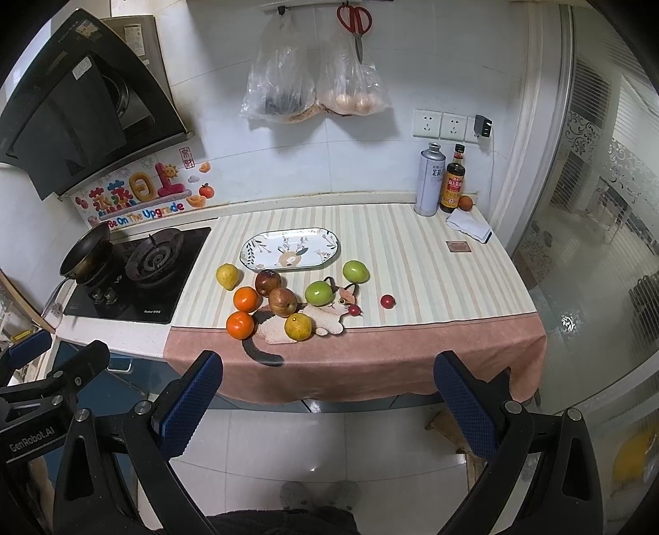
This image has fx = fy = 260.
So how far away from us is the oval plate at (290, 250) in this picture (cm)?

Approx. 73 centimeters

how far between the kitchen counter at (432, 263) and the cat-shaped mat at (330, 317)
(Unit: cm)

Approx. 33 centimeters

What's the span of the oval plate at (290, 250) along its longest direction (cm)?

Approx. 29 centimeters

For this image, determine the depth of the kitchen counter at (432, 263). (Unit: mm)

Approx. 667 millimeters

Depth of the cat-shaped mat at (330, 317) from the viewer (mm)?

Approx. 583 millimeters

